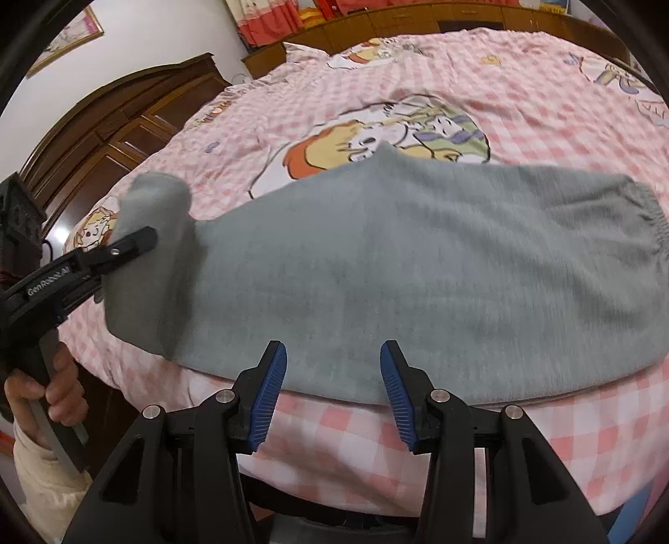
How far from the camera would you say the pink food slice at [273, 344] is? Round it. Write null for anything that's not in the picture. null
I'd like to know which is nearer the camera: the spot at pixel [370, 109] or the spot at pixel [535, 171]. The spot at pixel [535, 171].
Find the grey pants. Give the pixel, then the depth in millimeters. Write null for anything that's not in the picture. [417, 268], 161 millimeters
